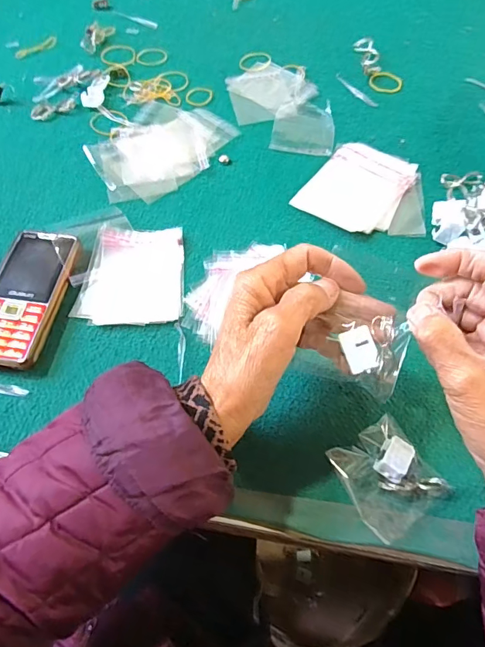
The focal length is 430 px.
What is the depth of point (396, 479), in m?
0.286
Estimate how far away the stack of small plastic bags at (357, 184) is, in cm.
42.7
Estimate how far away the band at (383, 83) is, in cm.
51.5
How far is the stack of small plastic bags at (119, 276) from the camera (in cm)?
37.9
